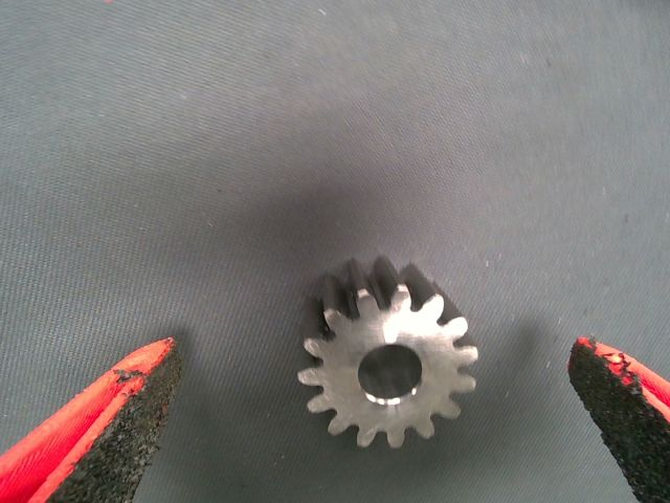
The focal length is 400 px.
> Tell me the distance from the viewpoint to the point at [161, 213].
1: 9.4 centimetres
2: 19.1 centimetres
3: 4.6 centimetres
4: 39.1 centimetres
1
> Tell me the distance from the viewpoint to the point at [631, 420].
1: 3.8 centimetres
2: 7.5 centimetres
2
> Tell me the distance from the viewpoint to the point at [573, 235].
1: 10.4 centimetres
2: 21.6 centimetres
1
